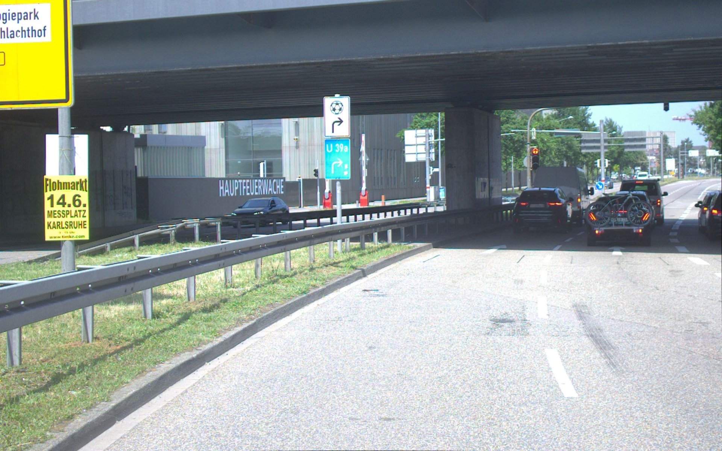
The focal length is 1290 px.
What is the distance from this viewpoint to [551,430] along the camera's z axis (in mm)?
8933

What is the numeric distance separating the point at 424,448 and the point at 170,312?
755cm

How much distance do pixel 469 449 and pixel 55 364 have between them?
4.14 m

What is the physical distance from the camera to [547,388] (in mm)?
10724

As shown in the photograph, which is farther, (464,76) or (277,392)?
(464,76)

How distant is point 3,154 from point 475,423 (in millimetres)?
47581

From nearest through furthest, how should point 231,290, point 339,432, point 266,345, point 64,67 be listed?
point 339,432 → point 266,345 → point 64,67 → point 231,290

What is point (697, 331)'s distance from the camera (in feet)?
49.7

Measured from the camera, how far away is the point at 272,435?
8520 mm

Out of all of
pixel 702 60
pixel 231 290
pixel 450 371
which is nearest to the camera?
pixel 450 371

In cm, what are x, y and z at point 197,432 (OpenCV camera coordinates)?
(-108, 140, 860)

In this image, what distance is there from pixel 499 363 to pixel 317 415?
137 inches

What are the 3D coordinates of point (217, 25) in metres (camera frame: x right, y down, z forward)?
(-3.92, -5.37, 35.69)

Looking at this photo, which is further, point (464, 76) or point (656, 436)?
point (464, 76)

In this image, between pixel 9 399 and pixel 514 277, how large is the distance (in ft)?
51.8

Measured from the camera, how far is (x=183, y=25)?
36.2 m

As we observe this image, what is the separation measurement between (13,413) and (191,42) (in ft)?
93.7

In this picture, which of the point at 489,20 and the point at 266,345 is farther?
the point at 489,20

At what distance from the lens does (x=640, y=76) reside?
40.2 meters

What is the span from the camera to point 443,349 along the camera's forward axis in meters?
13.2

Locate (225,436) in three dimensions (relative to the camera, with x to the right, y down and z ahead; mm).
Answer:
(-866, 1396, 8391)

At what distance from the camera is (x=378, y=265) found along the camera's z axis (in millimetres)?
24690

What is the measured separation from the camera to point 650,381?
11.2 m
